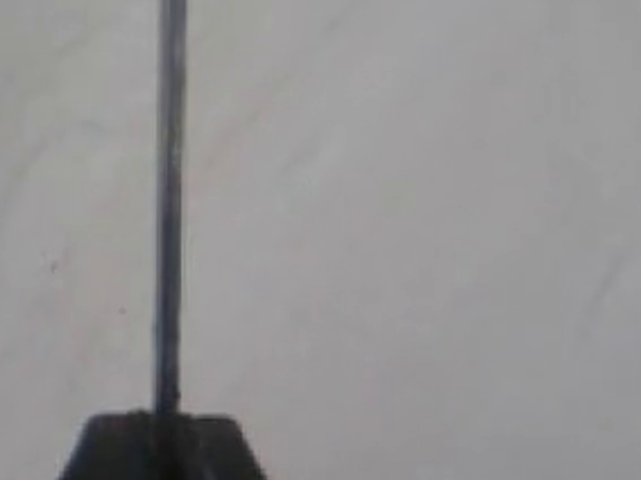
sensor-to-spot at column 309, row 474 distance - 170mm
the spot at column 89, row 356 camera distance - 166mm
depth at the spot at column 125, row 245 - 157mm
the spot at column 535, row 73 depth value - 143mm
